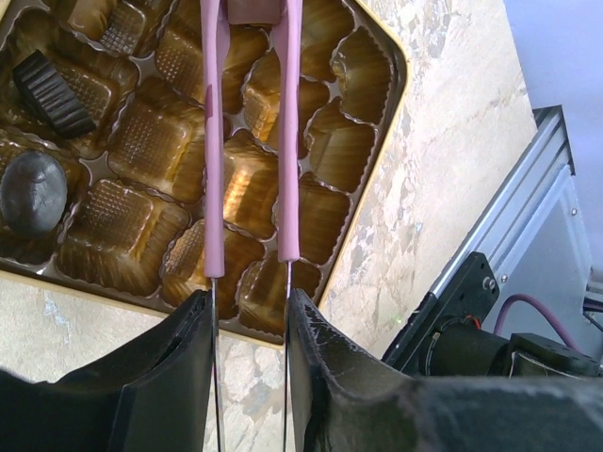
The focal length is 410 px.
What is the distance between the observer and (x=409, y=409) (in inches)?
1.38

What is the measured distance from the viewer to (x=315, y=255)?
0.226 metres

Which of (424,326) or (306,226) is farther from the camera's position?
(424,326)

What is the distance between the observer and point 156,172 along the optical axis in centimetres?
19.6

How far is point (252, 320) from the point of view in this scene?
213 mm

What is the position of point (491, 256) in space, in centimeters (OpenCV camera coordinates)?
(19.7, 3.2, 43.5)

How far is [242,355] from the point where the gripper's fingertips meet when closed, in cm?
13.5

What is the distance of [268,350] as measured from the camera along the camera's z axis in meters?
0.279

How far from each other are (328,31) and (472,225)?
274mm

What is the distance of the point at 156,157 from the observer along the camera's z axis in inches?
7.67

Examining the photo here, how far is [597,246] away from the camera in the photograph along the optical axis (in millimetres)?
585

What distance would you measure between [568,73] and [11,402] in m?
0.535

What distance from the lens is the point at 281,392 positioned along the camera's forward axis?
0.958ft

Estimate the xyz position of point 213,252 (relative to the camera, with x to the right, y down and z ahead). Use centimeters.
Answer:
(-3.0, 0.9, 13.5)

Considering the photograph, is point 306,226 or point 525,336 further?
point 525,336

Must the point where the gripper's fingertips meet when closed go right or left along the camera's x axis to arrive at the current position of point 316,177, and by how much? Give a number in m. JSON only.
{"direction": "right", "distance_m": 0.026}

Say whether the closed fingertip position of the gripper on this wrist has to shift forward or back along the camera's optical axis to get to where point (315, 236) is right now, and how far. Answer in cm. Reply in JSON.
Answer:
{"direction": "forward", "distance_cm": 8.2}

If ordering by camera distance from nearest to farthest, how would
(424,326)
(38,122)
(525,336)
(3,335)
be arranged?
(38,122), (3,335), (525,336), (424,326)

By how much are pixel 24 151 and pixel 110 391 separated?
14.4cm

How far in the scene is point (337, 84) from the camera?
209 millimetres

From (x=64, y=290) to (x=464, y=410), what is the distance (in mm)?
151

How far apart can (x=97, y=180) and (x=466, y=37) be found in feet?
1.094

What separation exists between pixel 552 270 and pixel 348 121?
43.2cm

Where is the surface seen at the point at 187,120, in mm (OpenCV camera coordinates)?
(-56, -52, 195)

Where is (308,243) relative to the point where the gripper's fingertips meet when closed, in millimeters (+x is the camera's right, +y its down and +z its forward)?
(22, -17, 81)

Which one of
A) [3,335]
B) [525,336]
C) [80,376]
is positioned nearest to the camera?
[80,376]
